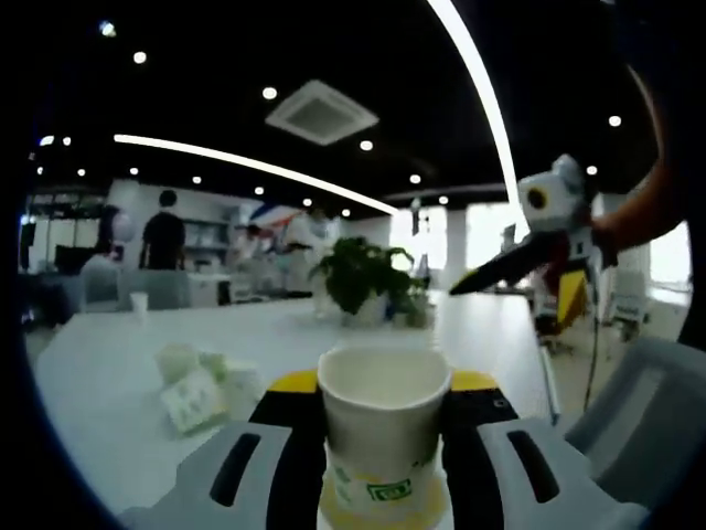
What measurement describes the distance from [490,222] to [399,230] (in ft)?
7.74

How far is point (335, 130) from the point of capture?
229.7 cm

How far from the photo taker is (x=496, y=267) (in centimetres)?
25.2

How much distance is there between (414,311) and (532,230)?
23.57 inches

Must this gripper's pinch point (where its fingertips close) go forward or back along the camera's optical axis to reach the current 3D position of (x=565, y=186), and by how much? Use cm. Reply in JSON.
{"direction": "forward", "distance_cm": 4.6}

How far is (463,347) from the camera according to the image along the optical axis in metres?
0.58

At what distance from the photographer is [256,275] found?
2.26 metres

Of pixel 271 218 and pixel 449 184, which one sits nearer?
pixel 449 184

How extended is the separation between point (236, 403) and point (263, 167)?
3.92m

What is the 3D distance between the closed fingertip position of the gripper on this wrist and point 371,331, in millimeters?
624

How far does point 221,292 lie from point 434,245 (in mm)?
4944

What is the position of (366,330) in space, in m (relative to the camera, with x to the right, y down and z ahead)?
(-0.033, 0.195, 0.752)

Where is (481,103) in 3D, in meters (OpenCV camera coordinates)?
(1.221, -1.955, 2.028)

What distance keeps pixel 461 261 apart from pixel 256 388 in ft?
18.64

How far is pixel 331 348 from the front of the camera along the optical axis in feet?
1.84

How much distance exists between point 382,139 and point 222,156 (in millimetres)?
2470

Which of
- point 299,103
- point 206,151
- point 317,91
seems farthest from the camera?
point 206,151

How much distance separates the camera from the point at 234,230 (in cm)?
453.3

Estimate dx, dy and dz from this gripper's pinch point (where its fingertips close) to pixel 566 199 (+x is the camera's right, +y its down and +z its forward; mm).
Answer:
(193, -122, 46)

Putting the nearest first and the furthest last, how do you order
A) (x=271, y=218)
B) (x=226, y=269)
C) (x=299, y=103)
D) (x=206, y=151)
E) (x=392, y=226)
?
(x=299, y=103)
(x=206, y=151)
(x=226, y=269)
(x=271, y=218)
(x=392, y=226)

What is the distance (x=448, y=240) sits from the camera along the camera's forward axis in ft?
18.66

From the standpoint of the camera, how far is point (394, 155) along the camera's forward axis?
3.69m

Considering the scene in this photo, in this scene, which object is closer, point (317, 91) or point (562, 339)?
point (317, 91)

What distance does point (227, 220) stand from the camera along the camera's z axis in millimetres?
4390

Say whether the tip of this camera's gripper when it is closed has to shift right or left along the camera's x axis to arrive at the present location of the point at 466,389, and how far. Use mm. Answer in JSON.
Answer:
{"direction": "right", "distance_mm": 38}

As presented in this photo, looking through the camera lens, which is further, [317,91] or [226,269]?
[226,269]

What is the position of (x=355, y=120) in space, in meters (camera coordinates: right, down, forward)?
(-0.222, -1.571, 2.103)
